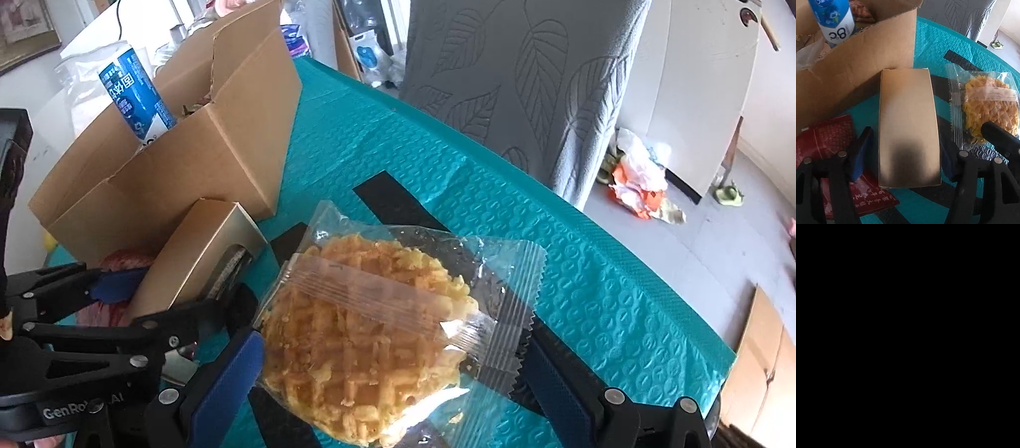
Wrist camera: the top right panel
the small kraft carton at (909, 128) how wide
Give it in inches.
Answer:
1.8 in
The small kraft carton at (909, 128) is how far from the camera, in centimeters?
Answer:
9.3 cm
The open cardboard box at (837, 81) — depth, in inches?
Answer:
3.4 in
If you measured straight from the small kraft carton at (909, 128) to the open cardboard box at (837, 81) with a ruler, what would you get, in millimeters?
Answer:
67 mm
